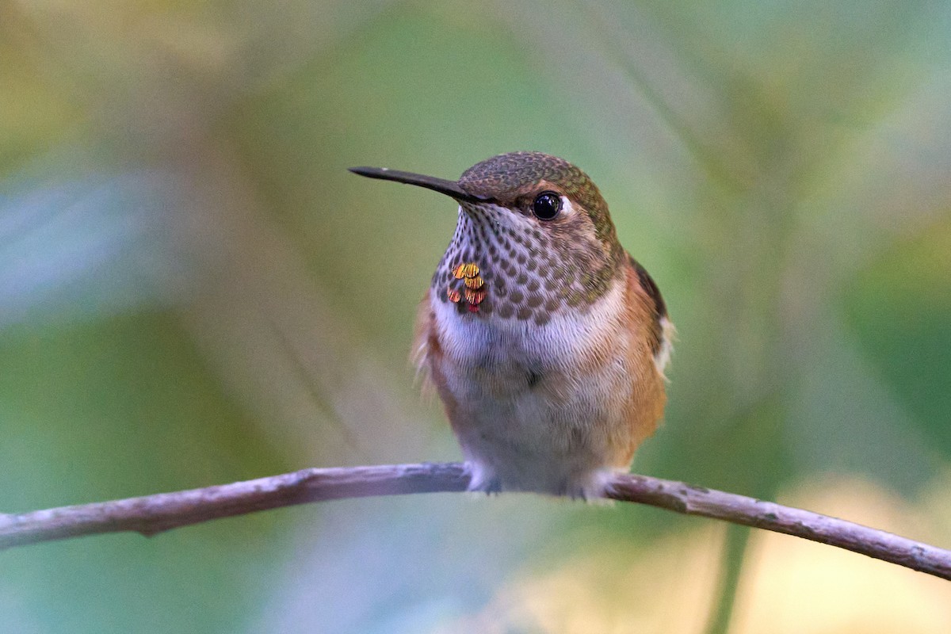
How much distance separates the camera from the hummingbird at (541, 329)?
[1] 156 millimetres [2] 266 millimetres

[1] 156 millimetres

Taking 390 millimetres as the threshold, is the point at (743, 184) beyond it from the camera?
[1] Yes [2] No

[2] No

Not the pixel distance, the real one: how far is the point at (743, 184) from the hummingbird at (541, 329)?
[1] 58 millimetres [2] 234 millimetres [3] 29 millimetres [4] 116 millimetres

[1] 58 millimetres

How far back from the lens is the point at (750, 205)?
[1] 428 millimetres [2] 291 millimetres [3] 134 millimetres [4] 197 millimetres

[4] 197 millimetres

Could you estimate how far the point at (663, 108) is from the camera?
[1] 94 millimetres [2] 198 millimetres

[2] 198 millimetres

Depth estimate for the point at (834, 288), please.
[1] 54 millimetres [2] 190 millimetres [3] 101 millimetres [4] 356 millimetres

[2] 190 millimetres

